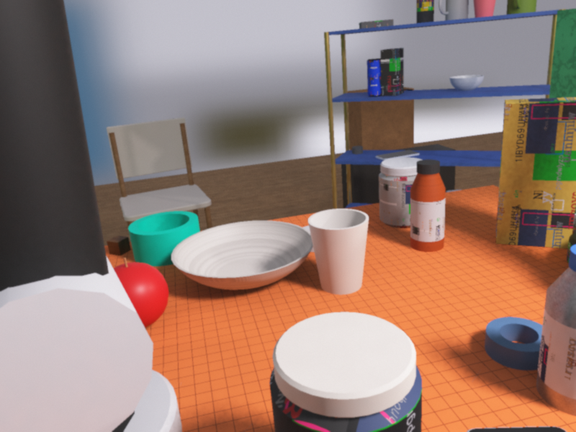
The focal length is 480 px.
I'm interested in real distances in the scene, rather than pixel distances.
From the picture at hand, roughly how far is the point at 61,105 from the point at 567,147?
1.864 feet

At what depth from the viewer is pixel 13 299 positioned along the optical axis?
0.26m

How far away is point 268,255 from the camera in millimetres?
677

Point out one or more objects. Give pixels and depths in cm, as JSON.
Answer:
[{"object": "box", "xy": [537, 173], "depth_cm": 61.3}, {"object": "jar", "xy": [396, 191], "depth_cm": 72.3}, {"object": "block", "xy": [119, 245], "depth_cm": 72.7}]

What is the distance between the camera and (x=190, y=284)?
62.1cm

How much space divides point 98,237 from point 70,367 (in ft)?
0.26

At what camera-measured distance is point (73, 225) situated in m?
0.28

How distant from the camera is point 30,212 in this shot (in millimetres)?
264

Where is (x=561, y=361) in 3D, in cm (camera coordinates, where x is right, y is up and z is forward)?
(20.2, -10.8, 35.6)

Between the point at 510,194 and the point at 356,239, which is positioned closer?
the point at 356,239

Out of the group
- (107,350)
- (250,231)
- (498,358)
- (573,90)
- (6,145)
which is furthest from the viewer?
(573,90)

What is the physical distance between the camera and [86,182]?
0.958ft

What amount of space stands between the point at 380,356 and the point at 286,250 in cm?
41.2

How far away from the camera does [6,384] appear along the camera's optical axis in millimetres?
264

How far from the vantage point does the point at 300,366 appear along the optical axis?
0.26 metres

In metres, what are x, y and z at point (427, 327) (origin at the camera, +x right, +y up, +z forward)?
(0.141, -0.112, 0.488)

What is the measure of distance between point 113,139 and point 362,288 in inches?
91.07

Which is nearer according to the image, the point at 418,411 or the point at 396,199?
the point at 418,411
